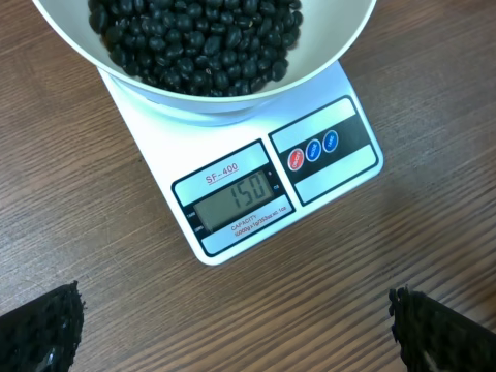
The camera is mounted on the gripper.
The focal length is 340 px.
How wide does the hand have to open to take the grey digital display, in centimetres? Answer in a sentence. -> The real width of the grey digital display is roughly 1.9 centimeters.
